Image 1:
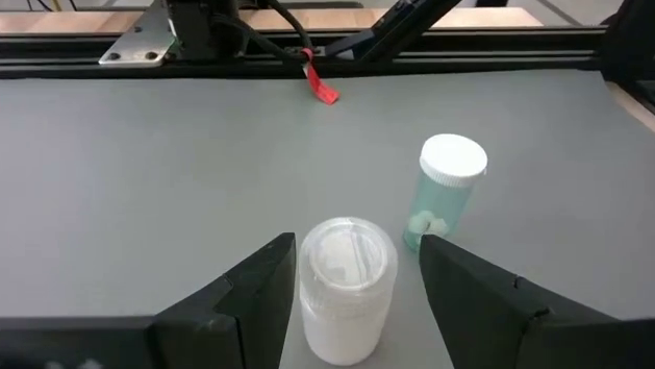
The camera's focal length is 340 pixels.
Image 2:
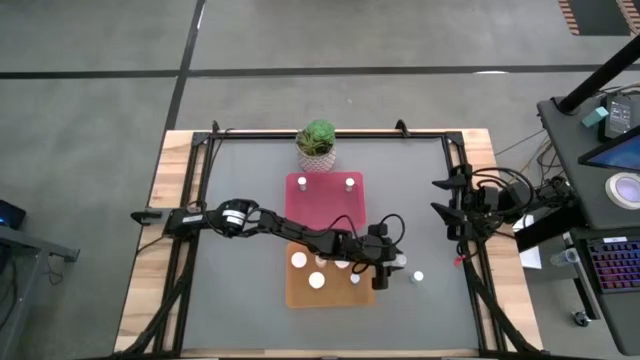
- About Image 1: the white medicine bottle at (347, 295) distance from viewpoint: 10 cm
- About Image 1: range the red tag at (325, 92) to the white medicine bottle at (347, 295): 19 cm
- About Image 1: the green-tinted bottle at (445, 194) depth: 14 cm
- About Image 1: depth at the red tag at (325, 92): 26 cm
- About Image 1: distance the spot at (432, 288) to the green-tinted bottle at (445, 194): 5 cm
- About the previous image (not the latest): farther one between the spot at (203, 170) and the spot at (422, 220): the spot at (203, 170)
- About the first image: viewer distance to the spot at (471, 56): 29 cm
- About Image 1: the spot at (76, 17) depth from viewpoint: 40 cm
